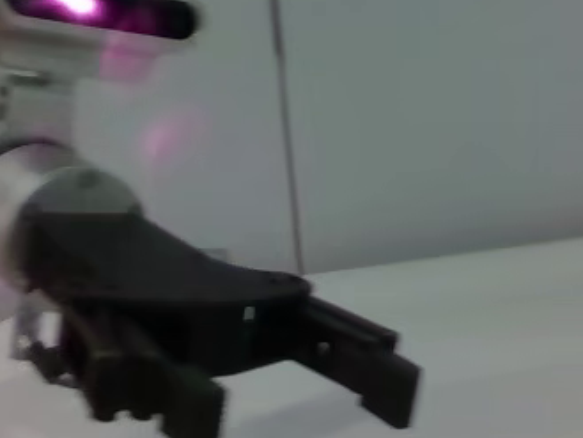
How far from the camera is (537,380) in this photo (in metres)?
0.584

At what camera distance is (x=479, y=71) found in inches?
30.97

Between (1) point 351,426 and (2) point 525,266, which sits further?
(2) point 525,266

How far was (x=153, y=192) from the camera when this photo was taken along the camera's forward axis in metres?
0.778

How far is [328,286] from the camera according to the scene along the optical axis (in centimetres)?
76.2

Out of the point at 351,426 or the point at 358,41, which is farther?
the point at 358,41

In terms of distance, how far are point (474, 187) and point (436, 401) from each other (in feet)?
0.909

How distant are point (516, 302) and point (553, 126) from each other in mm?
170

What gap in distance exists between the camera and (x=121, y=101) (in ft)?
2.488

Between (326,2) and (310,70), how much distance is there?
50mm

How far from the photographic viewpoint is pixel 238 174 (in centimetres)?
78.3

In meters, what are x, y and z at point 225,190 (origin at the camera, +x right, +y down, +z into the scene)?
(-0.048, -0.021, 0.785)

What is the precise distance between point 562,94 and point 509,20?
2.83 inches

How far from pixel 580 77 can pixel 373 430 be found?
377mm

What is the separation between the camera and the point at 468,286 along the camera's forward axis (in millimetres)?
740

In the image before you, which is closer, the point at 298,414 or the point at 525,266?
the point at 298,414

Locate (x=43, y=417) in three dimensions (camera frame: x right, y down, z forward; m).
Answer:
(-0.129, 0.103, 0.580)

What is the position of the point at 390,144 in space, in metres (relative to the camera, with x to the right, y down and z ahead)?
(0.074, -0.055, 0.792)

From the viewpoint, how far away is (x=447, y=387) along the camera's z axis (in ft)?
1.918

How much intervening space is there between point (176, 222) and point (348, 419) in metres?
0.277

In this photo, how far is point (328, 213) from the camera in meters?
0.800
